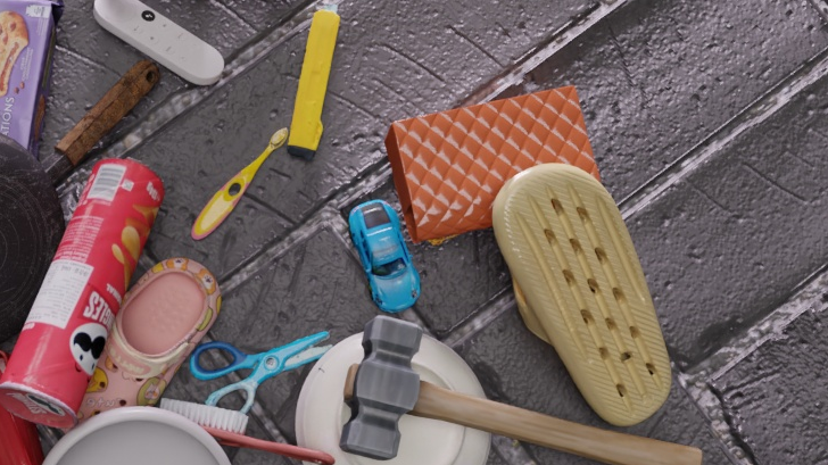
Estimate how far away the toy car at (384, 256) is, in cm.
96.1
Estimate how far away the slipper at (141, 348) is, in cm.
92.9
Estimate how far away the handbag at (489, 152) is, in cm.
95.3
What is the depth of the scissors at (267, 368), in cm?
96.3
